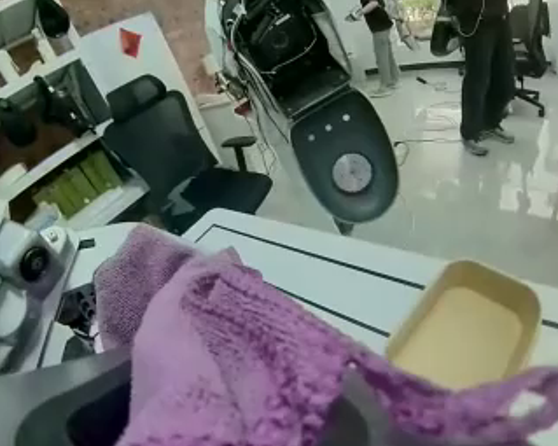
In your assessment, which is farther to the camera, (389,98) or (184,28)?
(389,98)

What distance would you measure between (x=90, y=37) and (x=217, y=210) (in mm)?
1466

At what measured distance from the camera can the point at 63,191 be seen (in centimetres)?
130.9

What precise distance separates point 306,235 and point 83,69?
1.589 meters

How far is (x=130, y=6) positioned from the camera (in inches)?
68.12

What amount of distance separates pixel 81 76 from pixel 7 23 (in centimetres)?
58.7

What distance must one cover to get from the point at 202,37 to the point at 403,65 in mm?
3313

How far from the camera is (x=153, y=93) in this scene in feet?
4.439

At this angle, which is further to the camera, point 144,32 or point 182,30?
point 182,30

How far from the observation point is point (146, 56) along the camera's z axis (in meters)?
1.392

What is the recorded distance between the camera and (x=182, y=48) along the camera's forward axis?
227.6cm

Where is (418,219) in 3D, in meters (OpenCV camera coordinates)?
(0.870, -0.018, 1.660)

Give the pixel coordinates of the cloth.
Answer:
(238, 364)

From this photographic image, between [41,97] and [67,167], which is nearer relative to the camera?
[41,97]

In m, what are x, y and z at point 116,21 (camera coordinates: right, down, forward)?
(-1.300, -1.814, 1.672)

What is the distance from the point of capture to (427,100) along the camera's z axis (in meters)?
2.907

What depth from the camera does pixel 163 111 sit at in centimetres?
142.2

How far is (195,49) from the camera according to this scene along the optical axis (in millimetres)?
2396
